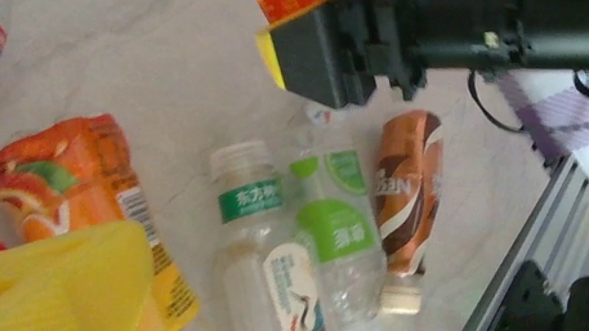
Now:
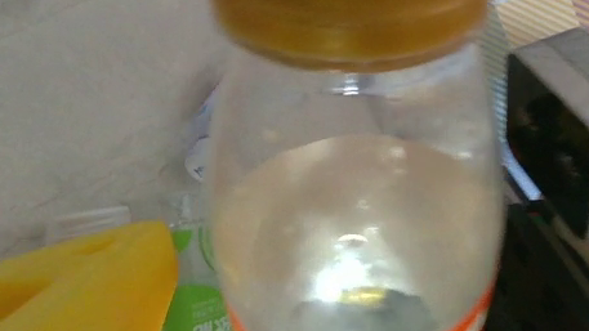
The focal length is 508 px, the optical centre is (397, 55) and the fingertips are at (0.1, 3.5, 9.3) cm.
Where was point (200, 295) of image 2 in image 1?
[333, 207]
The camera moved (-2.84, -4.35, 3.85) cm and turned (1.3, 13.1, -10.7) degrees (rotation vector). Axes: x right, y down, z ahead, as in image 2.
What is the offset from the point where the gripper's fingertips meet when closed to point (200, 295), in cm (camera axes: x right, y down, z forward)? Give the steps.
Match in image 1: (333, 207)
Lens distortion: small
Without the rotation = (333, 207) rotated by (-1.3, -13.1, 10.7) degrees = (178, 203)
Parallax in y = 203 − 295 = -92 px
Pixels from centre = 203 − 55 = 148 px
Depth = (focal length × move down − pixels from centre × move ahead) ÷ parallax = (508 × (-4.35) − 148 × 3.85) ÷ (-92) = (-2209.8 − 569.8) ÷ (-92) = -2779.6 ÷ (-92) = 30.2 cm
Right of the camera ≈ -11.8 cm
Down from the camera ≈ 14.4 cm
From the fingertips = (right, down, depth) − fingertips = (-11.8, 14.4, 30.2) − (0.1, 3.5, 9.3) = (-11.9, 10.9, 20.9) cm
Between the fingers? no
